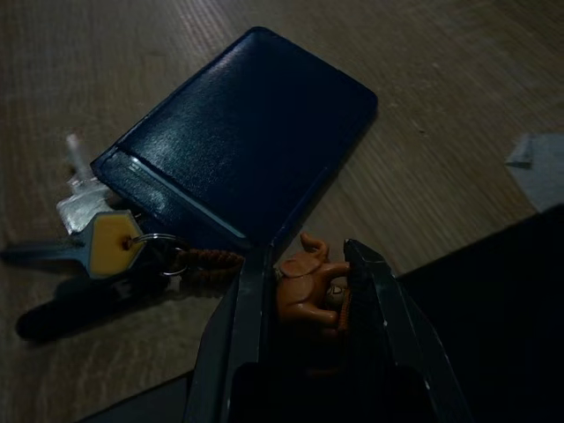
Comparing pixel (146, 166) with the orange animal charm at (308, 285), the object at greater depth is pixel (146, 166).
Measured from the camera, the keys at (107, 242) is 5 inches away.
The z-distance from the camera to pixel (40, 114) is 6 inches.
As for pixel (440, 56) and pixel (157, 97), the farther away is pixel (440, 56).
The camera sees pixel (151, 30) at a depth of 8 inches.
